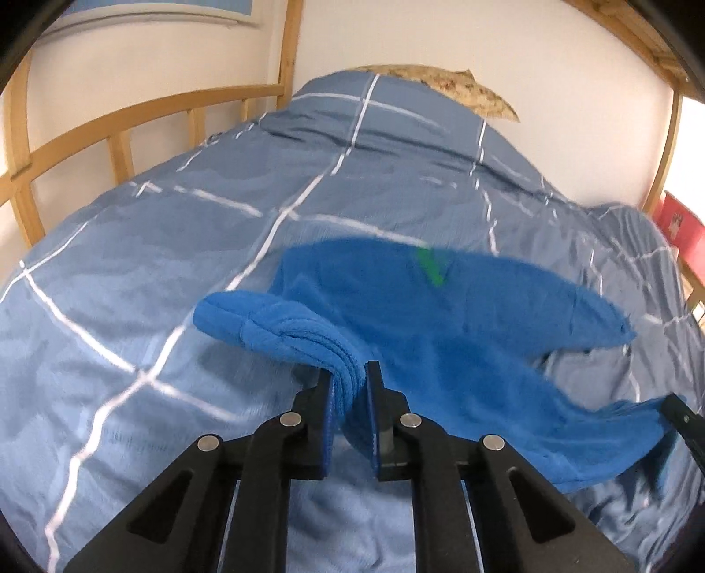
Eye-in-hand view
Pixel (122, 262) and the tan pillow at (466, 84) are 37 in apart.
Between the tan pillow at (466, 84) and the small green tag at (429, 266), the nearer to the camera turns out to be the small green tag.
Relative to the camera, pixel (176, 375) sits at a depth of 7 in.
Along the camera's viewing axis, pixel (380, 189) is 18 in out.
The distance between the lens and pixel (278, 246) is 13 in.
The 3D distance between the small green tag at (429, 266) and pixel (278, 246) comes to 7 in.
